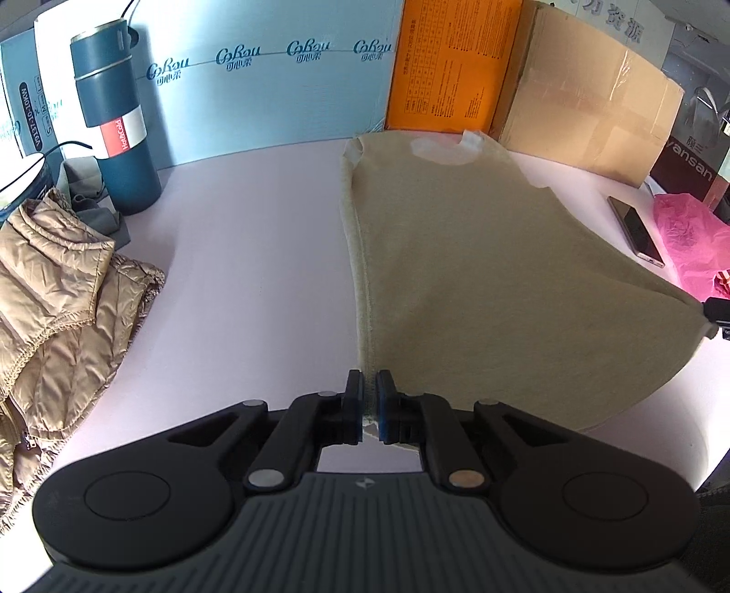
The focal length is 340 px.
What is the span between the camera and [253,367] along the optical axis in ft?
0.721

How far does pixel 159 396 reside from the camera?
0.195 metres

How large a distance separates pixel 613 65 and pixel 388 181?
477 mm

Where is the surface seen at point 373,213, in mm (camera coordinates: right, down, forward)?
(8, -83, 327)

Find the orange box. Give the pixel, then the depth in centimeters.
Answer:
(447, 69), 42.8 centimeters

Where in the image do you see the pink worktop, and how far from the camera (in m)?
(256, 256), 0.288 m

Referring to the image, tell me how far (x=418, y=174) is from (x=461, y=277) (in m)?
0.167

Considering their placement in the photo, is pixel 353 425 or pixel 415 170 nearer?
pixel 353 425

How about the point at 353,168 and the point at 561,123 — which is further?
the point at 561,123

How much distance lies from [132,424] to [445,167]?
0.417 meters

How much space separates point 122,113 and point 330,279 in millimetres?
269

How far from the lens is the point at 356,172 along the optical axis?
376mm

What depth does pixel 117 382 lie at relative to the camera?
19.3cm

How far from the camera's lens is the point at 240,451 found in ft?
0.230

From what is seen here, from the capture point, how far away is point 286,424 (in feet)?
0.265

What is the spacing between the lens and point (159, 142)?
34.3 centimetres

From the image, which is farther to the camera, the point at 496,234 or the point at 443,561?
the point at 496,234

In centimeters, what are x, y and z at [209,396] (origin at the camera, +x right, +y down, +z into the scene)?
(-10.3, 6.5, 20.1)

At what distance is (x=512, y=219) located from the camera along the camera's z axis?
13.27 inches

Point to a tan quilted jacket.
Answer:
(55, 292)
